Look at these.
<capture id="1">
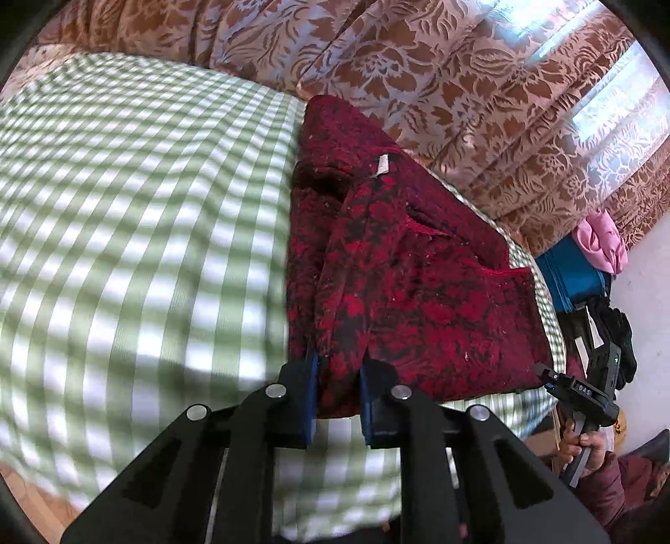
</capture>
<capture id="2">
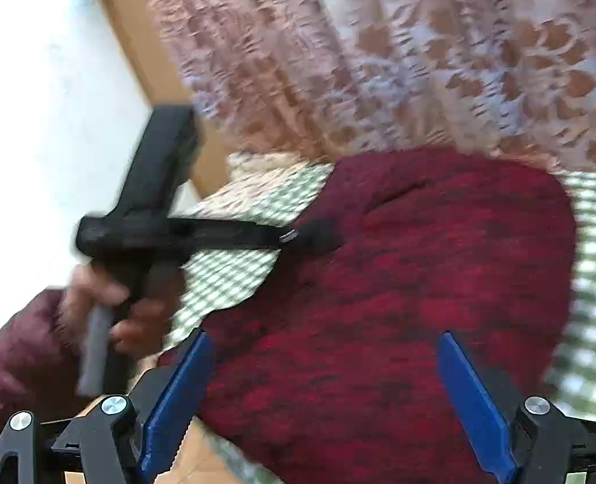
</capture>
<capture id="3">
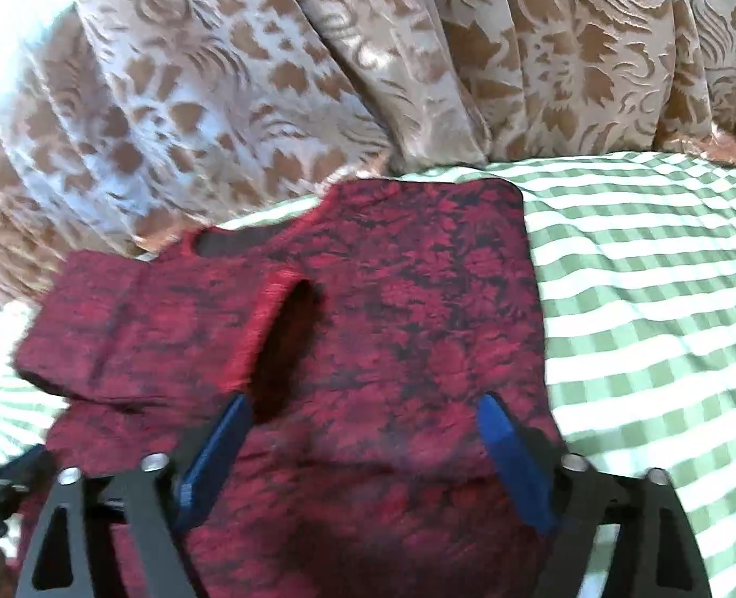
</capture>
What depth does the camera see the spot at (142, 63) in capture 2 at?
I'd say 1668 millimetres.

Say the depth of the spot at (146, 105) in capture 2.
It's 1850 millimetres away.

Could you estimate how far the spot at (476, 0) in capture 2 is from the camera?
369 millimetres or so.

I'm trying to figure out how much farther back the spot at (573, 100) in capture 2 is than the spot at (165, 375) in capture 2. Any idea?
Around 279 millimetres, I think.

